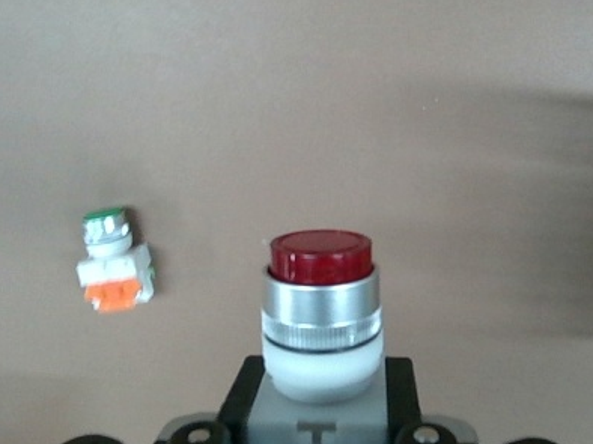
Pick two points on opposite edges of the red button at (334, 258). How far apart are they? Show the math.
Physical span ≈ 2.3 cm
Edges: (271, 258), (371, 258)
Apparent span = 371 - 271 = 100 px
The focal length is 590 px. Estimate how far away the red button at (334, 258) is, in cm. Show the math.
Distance from the camera = focal length × physical span / apparent span = 590 × 2.3 / 100 = 13.6 cm
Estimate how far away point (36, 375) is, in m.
0.416
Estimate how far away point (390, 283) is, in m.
0.408
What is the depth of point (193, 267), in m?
0.401
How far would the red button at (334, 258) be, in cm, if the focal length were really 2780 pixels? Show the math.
Distance from the camera = focal length × physical span / apparent span = 2780 × 2.3 / 100 = 63.9 cm
